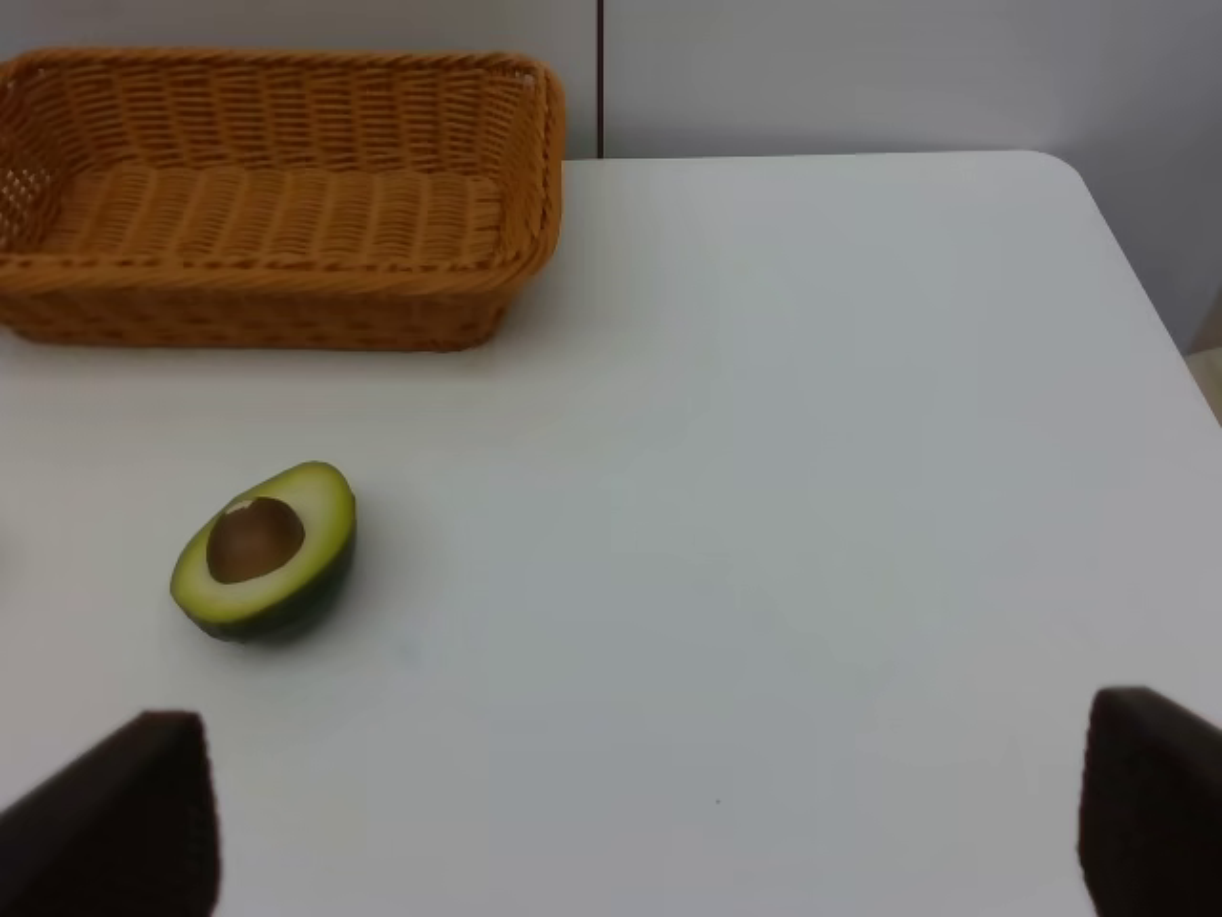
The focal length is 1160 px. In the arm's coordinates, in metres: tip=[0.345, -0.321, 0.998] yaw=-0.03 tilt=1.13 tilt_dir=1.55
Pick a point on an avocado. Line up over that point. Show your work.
Avocado: pixel (270, 551)
Spot straight below the gripper: below the image
Gap right in the image: about -0.121 m
Gap up in the image: about 0.205 m
Image right, in the arm's axes = (cos(yaw), sin(yaw)) = (cos(-0.03), sin(-0.03)) = (1.000, -0.030)
Image up, in the arm's axes = (-sin(yaw), cos(yaw)) = (0.030, 1.000)
Move = gap right * image right + gap up * image up = -0.121 * (1.000, -0.030) + 0.205 * (0.030, 1.000) = (-0.115, 0.209) m
New position = tip + move = (0.345, -0.321) + (-0.115, 0.209) = (0.230, -0.112) m
Length of the move = sqrt((-0.115)^2 + 0.209^2) = 0.239 m
Lined up already (within 0.02 m)? 0.239 >= 0.02, so no
